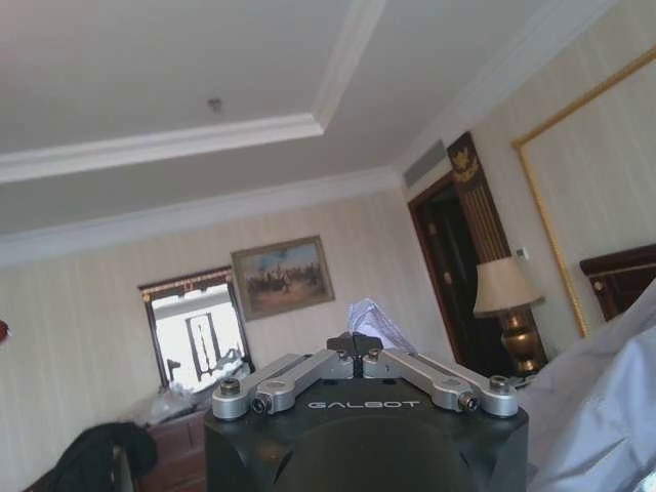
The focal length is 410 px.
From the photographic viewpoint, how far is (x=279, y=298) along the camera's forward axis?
11.558 ft

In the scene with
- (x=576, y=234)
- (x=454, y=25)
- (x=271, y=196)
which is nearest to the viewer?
(x=454, y=25)

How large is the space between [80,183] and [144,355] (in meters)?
1.40

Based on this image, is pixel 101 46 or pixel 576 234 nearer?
pixel 101 46

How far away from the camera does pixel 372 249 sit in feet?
12.60

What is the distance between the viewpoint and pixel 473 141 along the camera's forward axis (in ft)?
9.46

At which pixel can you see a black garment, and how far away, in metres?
(93, 451), 2.328 metres

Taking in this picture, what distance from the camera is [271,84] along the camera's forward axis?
7.580 feet

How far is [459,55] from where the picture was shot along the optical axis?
232.5 cm

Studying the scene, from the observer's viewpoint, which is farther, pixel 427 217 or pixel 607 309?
pixel 427 217

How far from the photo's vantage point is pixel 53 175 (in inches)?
93.59

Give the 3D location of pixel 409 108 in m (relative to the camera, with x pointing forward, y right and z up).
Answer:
(2.824, 0.558, 1.004)

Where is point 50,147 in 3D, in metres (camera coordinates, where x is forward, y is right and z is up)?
(2.319, -1.617, 0.604)

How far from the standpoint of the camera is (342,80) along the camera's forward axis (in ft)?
7.50

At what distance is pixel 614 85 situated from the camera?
6.161 ft

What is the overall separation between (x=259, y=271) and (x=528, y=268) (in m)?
2.11

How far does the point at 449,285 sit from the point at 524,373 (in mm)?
1411

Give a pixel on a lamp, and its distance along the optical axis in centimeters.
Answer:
(506, 293), 243.9 centimeters

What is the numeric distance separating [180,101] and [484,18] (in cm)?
166.3
